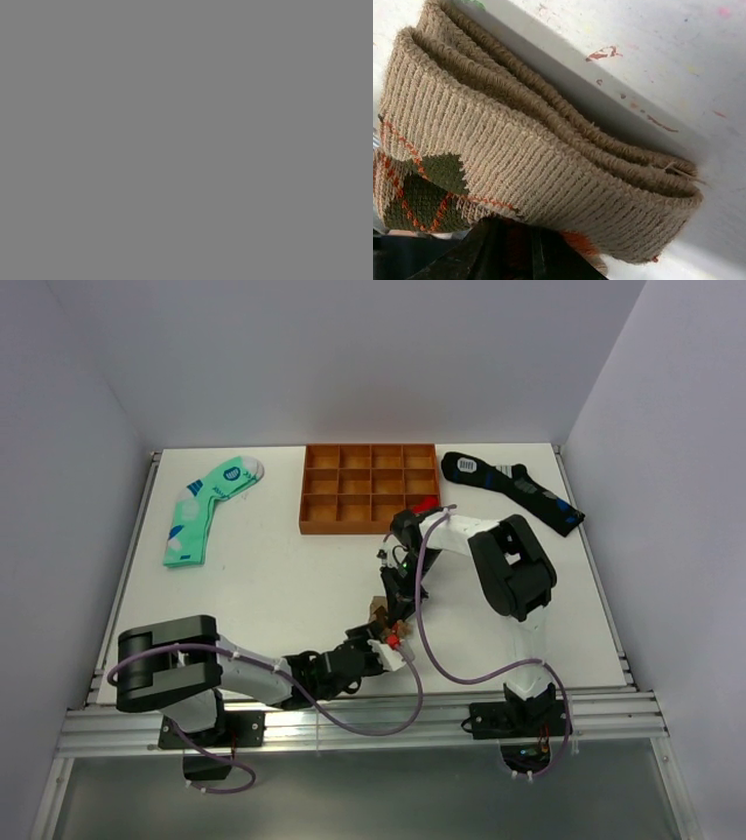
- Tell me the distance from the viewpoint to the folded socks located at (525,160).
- 8.7 cm
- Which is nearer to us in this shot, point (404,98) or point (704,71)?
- Point (704,71)
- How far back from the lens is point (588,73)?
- 8.2 cm
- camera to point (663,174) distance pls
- 8.5 cm
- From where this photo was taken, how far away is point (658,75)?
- 7.1 cm
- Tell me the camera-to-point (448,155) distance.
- 9.4 cm
